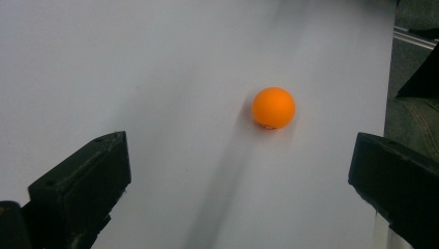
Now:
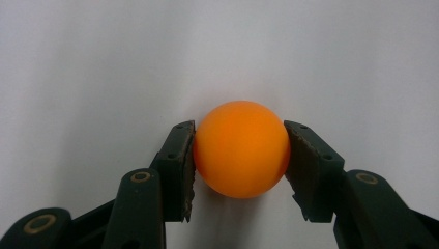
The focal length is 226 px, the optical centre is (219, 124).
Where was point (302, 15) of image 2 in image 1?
[309, 67]
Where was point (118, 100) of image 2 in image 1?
[213, 86]
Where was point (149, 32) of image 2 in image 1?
[233, 62]
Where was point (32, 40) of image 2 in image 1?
[181, 56]
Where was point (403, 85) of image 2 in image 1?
[360, 108]
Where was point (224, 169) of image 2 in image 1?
[265, 106]
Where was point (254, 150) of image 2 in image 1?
[278, 100]
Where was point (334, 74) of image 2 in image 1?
[323, 96]
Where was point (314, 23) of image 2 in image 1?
[314, 72]
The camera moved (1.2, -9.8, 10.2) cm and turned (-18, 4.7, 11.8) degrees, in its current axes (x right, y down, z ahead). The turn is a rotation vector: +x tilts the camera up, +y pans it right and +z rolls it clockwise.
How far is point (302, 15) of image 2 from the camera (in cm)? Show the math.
Match in image 1: (309, 67)
Lens distortion: small
Corrected for the turn = (309, 67) rotated by (18, -4.7, -11.8) degrees = (277, -33)
Shift in y = -33 - 15 = -48 px
Pixels from centre = -33 - 124 = -157 px
Depth = (focal length × move down - pixels from centre × move ahead) / shift = (226 × (-9.8) - (-157) × 10.2) / (-48) = (-2214.8 - (-1601.4)) / (-48) = -613.4 / (-48) = 12.8 cm
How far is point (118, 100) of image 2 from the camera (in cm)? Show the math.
Match in image 1: (213, 86)
Lens distortion: small
Corrected for the turn = (213, 86) rotated by (18, -4.7, -11.8) degrees = (176, 10)
Shift in y = 10 - 100 = -90 px
Pixels from centre = 10 - 124 = -114 px
Depth = (focal length × move down - pixels from centre × move ahead) / shift = (226 × (-9.8) - (-114) × 10.2) / (-90) = (-2214.8 - (-1162.8)) / (-90) = -1052 / (-90) = 11.7 cm
